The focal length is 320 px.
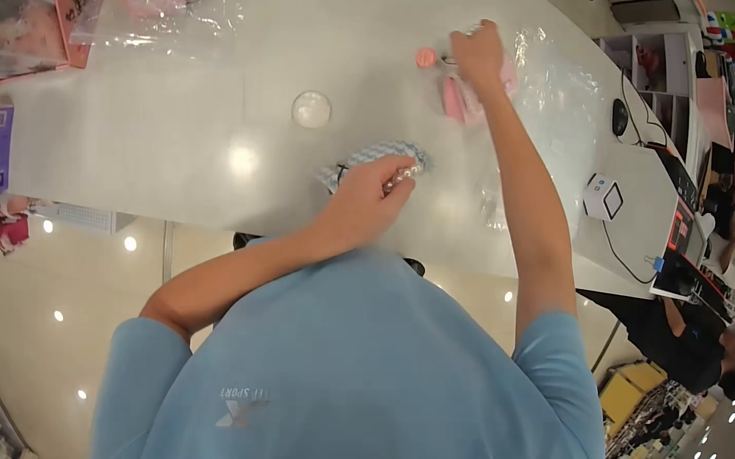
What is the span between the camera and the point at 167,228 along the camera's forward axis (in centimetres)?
125.8

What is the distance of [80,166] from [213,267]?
0.362 metres

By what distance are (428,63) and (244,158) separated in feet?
1.143

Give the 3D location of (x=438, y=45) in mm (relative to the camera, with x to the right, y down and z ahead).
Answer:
(145, -359, 539)

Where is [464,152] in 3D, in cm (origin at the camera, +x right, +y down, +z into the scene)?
(18.2, -14.3, 56.5)

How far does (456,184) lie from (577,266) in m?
0.406

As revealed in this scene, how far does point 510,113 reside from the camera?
37.5 cm

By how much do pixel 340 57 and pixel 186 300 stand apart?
434 millimetres

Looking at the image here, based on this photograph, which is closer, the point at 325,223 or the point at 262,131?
the point at 325,223

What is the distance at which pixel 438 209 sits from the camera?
2.035 feet

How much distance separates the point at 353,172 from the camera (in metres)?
0.336

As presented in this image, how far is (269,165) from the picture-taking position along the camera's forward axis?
1.606 ft

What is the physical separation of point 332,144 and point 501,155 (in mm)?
266

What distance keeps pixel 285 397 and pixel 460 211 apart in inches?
20.18

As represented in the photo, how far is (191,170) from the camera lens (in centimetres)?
44.9

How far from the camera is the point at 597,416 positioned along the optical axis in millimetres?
185

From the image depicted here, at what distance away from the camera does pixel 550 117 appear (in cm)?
62.2

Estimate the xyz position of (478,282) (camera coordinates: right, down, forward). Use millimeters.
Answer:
(495, 228, 1352)

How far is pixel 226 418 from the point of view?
0.553 ft
